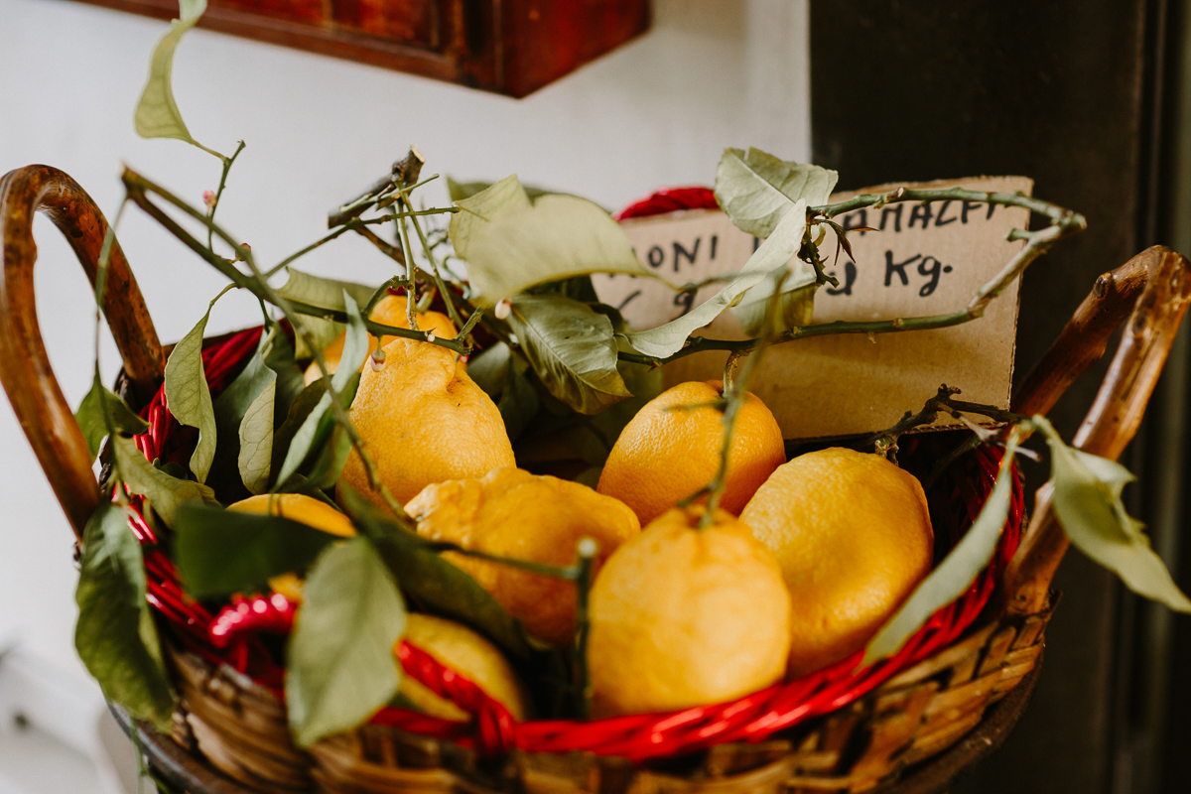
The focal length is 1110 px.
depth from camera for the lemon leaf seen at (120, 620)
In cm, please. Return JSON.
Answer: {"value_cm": 47.1}
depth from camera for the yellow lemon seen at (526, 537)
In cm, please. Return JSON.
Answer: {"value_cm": 48.1}
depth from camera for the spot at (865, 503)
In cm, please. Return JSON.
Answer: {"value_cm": 50.3}
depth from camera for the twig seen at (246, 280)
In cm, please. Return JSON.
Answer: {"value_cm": 52.3}
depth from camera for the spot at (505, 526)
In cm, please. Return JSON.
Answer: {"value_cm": 48.4}
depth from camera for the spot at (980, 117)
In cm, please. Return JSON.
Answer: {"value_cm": 78.3}
